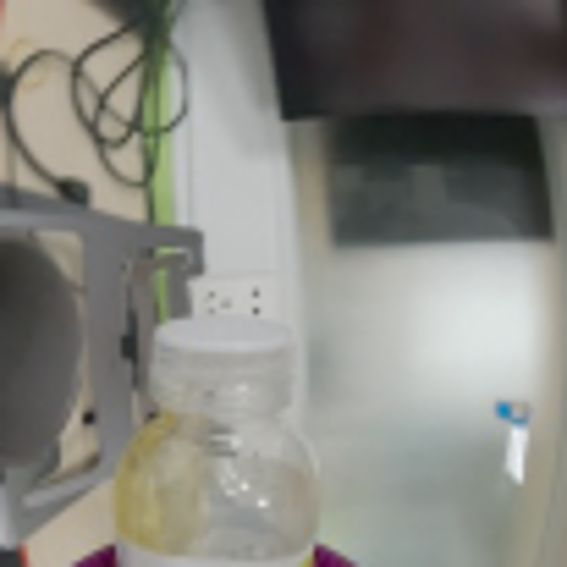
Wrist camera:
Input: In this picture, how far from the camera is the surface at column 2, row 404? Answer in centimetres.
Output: Estimated at 18.1 centimetres.
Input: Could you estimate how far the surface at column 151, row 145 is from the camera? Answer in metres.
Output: Maybe 0.456 metres.
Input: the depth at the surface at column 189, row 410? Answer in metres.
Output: Looks like 0.099 metres.
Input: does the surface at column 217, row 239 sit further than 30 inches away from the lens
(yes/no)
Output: no
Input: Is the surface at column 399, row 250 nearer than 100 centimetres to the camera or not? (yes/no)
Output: yes
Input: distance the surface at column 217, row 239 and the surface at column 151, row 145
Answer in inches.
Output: It's about 4.7 inches.
